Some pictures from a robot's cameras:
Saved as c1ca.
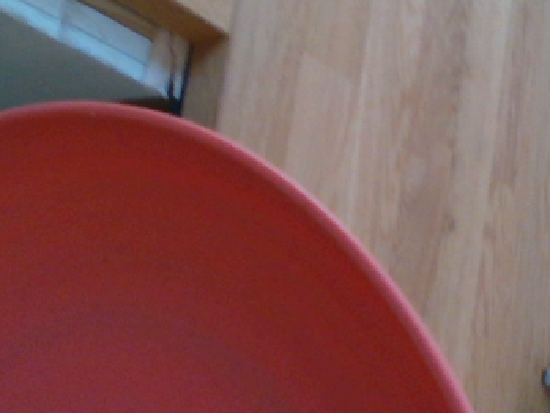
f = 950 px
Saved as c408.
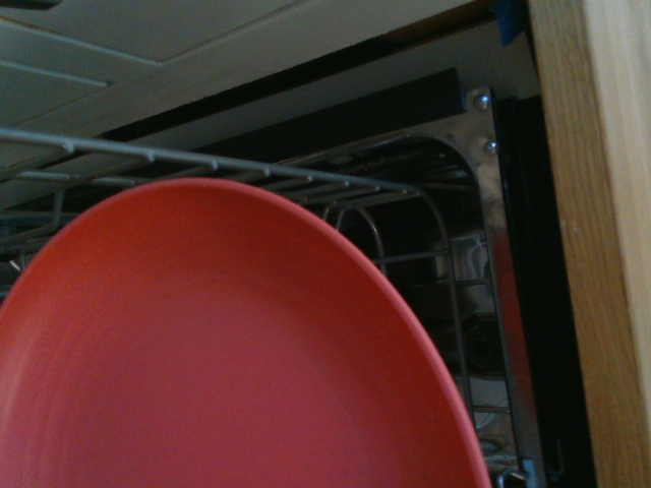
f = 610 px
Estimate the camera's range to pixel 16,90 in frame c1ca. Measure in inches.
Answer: It's about 19.0 inches away.
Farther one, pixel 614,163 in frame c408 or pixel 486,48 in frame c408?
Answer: I think pixel 486,48 in frame c408.
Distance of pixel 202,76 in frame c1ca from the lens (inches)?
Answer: Maybe 17.2 inches.
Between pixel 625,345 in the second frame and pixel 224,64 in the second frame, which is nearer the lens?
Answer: Pixel 625,345 in the second frame, by the look of it.
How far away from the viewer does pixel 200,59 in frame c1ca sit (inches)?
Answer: Close to 17.3 inches.
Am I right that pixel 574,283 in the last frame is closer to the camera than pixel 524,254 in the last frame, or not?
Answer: Yep
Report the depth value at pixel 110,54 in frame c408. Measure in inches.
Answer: Approximately 12.9 inches.
